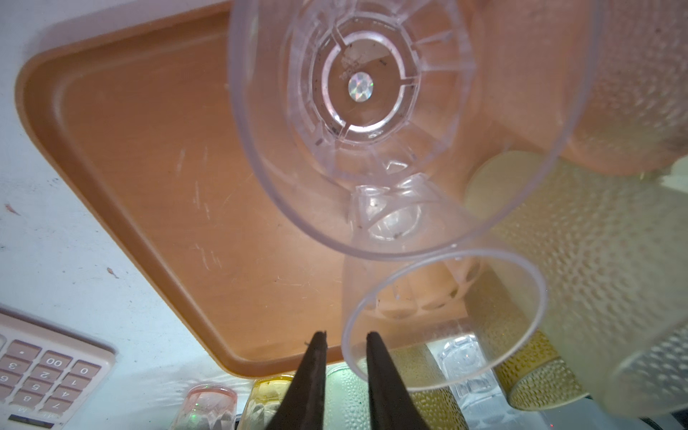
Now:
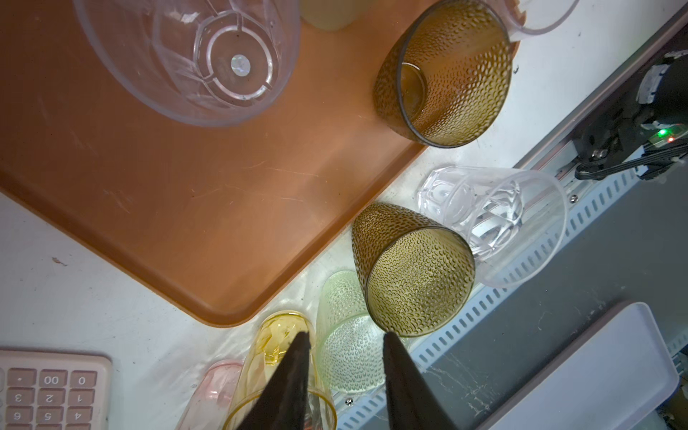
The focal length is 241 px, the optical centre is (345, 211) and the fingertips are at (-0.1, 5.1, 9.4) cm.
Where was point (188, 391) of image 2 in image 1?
[169, 392]
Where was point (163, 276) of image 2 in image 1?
[206, 320]
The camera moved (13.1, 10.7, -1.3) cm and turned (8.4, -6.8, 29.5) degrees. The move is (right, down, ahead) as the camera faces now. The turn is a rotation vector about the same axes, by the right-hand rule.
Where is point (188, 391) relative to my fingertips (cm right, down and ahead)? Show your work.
Same point in image 1: (169, 392)
Lens distortion: small
Without the rotation = (169, 392) rotated by (-8.4, 6.8, -29.5) degrees = (313, 507)
Shift in x = 313 − 188 = 125 px
Pixels from centre = 313 − 345 = -32 px
Depth = (focal length × move right − pixels from centre × move ahead) / shift = (241 × 13.1 − (-32) × (-1.3)) / 125 = (3157.1 − 41.6) / 125 = 3115.5 / 125 = 24.9 cm
Right of the camera ≈ -16.2 cm
Down from the camera ≈ 17.3 cm
Offset = (right, down, depth) − fingertips = (-16.2, 17.3, 24.9) − (-0.1, 5.1, 9.4) = (-16.1, 12.2, 15.5) cm
Between the fingers? no
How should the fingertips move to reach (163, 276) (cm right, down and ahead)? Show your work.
Same point in image 1: (206, 320)
Lens distortion: small
Without the rotation = (206, 320) rotated by (-8.4, 6.8, -29.5) degrees = (312, 410)
Shift in x = 312 − 163 = 149 px
Pixels from centre = 312 − 345 = -33 px
Depth = (focal length × move right − pixels from centre × move ahead) / shift = (241 × 13.1 − (-33) × (-1.3)) / 149 = (3157.1 − 42.9) / 149 = 3114.2 / 149 = 20.9 cm
Right of the camera ≈ -15.8 cm
Down from the camera ≈ 5.3 cm
Offset = (right, down, depth) − fingertips = (-15.8, 5.3, 20.9) − (-0.1, 5.1, 9.4) = (-15.7, 0.2, 11.5) cm
Between the fingers? no
